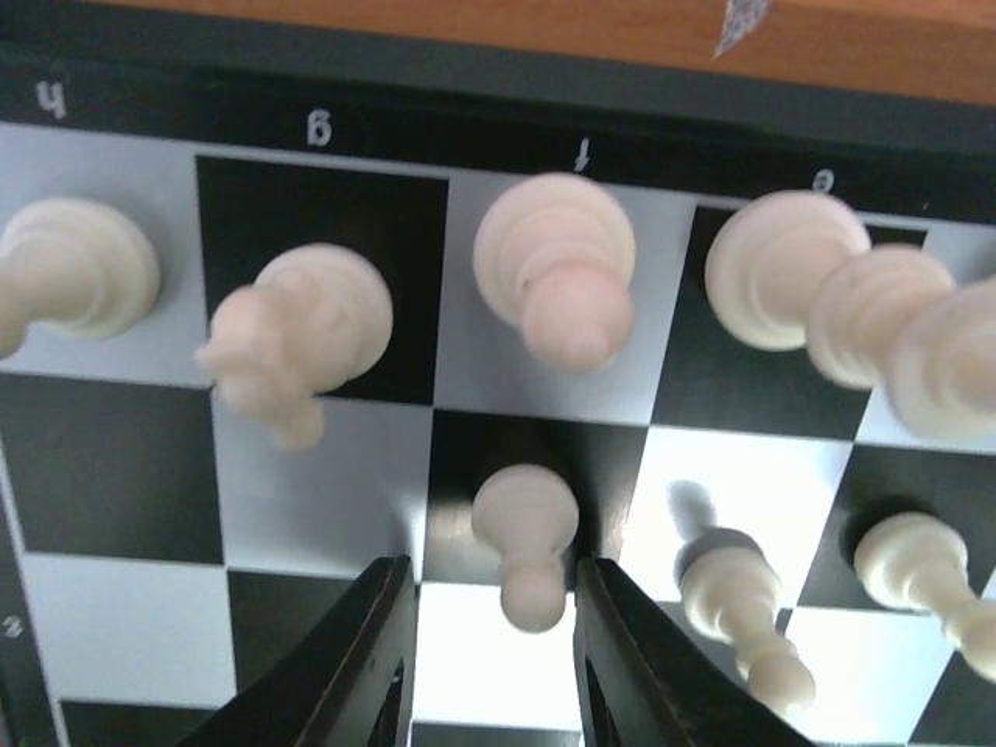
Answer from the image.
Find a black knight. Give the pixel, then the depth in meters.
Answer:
black knight not visible
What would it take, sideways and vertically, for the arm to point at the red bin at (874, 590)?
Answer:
no red bin in this image
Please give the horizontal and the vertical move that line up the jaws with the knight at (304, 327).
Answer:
0.020m left, 0.049m up
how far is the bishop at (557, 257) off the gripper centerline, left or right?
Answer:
0.005m right
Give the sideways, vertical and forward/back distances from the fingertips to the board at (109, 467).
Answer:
0.058m left, 0.021m up, 0.004m forward
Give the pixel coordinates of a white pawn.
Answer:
(526, 522)
